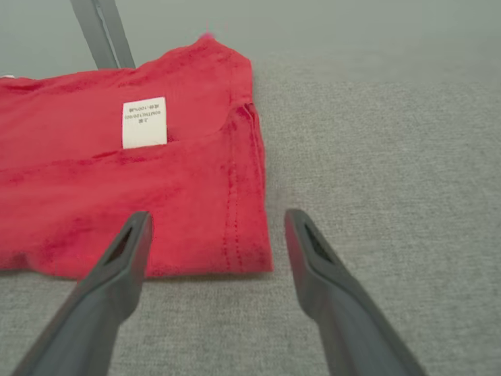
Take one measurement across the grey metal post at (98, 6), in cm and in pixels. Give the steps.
Actual size ≈ 7.8 cm
Opposite edges: (75, 14), (115, 2)
Size in pixels = √((115 - 75)² + (14 - 2)²) = 42 px
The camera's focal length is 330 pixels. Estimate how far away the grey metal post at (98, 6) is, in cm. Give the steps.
Depth = focal length · actual size / size in pixels = 330 · 7.8 / 42 = 61.3 cm
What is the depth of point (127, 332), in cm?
13.3
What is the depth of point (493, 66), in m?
0.24
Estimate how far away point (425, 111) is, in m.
0.21
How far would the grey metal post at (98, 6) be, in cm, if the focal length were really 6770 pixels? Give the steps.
Depth = focal length · actual size / size in pixels = 6770 · 7.8 / 42 = 1257.3 cm
